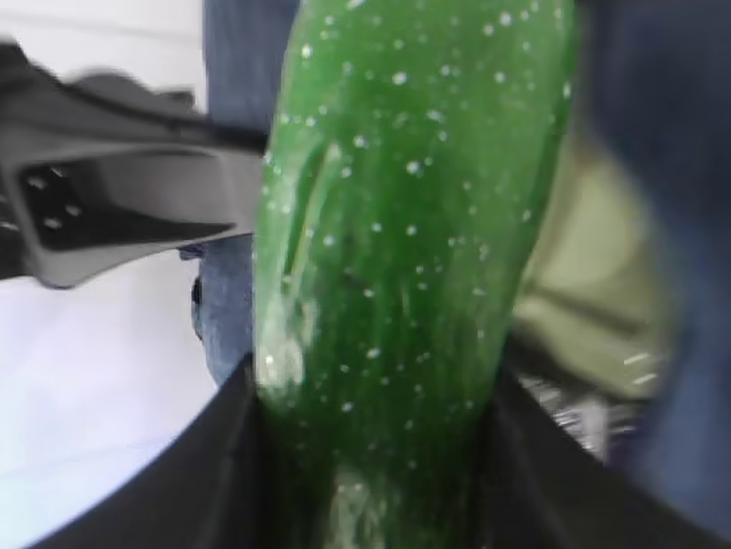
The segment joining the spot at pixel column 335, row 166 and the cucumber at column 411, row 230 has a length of 1.3cm.
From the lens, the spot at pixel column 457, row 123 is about 8.1cm away.
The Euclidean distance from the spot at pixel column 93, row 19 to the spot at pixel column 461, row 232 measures 75.8cm.
